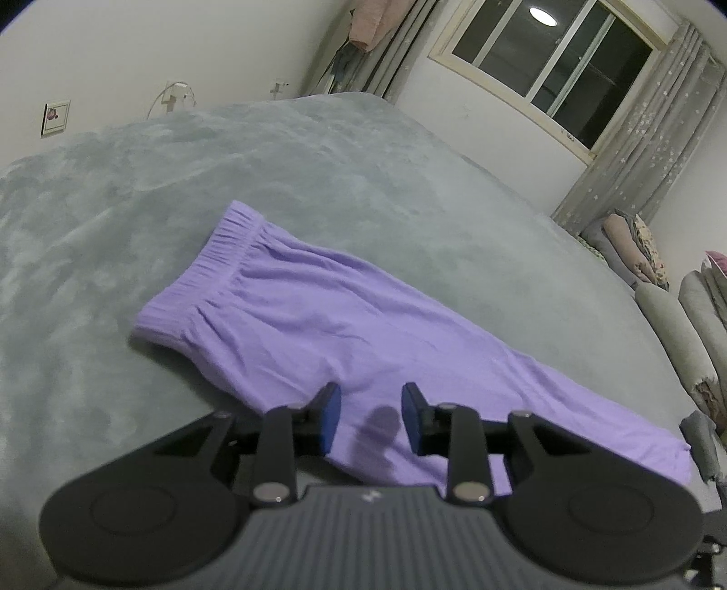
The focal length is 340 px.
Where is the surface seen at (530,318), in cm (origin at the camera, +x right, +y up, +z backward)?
(18.3, -0.7, -35.9)

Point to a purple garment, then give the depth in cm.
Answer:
[318,318], 18.2 cm

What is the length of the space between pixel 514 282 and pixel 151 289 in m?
0.399

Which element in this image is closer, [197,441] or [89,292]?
[197,441]

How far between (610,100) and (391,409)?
2906mm

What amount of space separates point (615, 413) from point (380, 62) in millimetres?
2197

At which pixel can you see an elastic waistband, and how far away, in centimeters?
(218, 254), 17.3 centimeters

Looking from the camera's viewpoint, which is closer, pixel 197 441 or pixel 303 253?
pixel 197 441

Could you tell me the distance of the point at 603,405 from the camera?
0.928 ft

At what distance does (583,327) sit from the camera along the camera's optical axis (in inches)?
17.82

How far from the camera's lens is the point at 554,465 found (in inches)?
2.44

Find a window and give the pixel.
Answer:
[545,59]

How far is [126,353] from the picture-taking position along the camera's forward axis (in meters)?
0.117

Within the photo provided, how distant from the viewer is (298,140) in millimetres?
393

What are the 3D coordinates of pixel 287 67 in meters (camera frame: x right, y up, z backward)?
(-0.479, 1.386, -1.506)

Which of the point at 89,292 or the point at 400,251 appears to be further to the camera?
the point at 400,251

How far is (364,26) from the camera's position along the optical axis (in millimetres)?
1380

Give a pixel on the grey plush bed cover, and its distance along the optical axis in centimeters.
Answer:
[136,204], 17.2 centimeters

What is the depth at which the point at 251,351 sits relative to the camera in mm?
137

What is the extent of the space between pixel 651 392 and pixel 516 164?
2051mm

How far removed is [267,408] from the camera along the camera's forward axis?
0.425 ft
